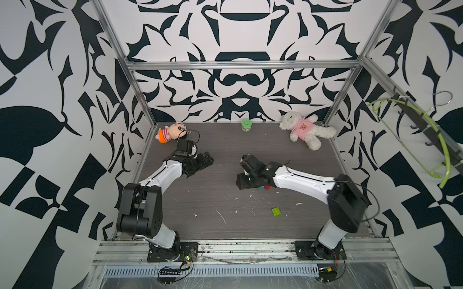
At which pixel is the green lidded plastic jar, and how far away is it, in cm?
(246, 123), 115.5 cm
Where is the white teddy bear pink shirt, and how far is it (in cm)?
(304, 129), 108.5 cm
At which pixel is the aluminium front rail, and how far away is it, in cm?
(364, 253), 75.1 cm
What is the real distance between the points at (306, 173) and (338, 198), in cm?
11.9
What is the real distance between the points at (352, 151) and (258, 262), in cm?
75.9
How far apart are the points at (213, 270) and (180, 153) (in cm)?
47.8
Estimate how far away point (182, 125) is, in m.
1.10
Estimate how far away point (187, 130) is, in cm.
111.8
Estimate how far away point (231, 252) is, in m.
0.77
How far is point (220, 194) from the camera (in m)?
0.91
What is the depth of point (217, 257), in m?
0.74
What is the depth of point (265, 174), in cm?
62.1
